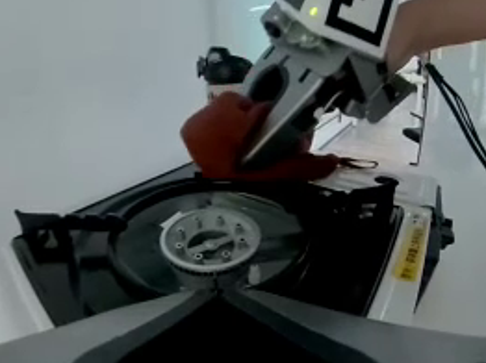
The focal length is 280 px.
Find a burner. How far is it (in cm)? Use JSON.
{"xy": [208, 234], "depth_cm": 19.9}
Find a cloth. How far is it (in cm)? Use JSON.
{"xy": [221, 136], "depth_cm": 22.6}
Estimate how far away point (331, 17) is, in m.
0.161
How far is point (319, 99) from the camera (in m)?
0.209
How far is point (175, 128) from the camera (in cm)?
123.3
